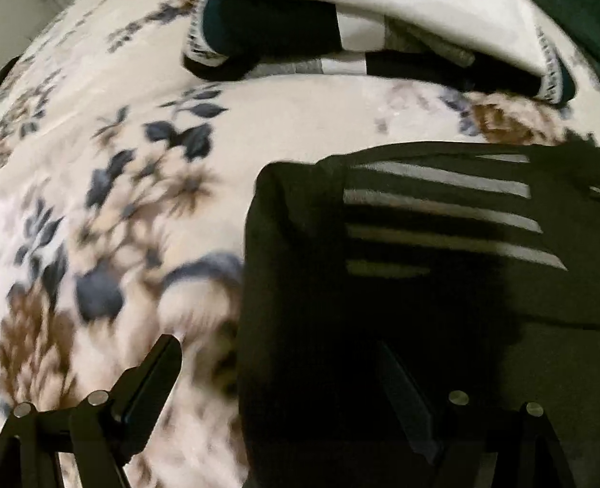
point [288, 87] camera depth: 18.0 cm
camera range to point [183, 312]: 14.2 cm
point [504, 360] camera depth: 11.0 cm
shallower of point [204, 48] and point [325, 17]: Point [325, 17]
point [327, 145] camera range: 16.3 cm
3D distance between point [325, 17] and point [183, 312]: 18.9 cm
